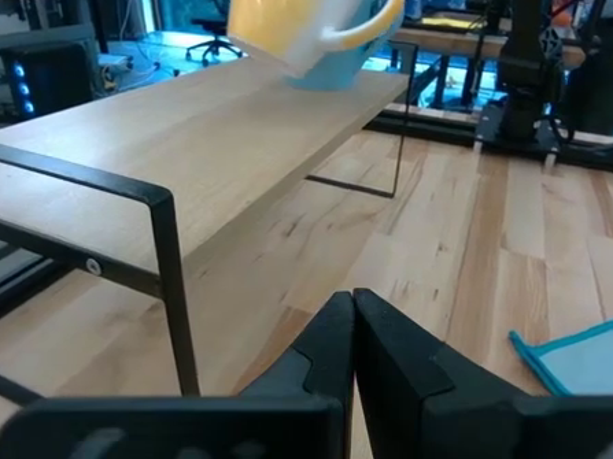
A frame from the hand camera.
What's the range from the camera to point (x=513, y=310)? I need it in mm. 384 millimetres.
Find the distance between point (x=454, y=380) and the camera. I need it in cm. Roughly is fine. 6 centimetres.
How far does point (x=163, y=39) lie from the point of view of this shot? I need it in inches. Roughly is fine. 210 inches.
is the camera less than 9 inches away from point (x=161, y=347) No.
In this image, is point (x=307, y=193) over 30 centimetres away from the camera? Yes.
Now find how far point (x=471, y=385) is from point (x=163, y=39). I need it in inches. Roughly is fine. 237 inches.
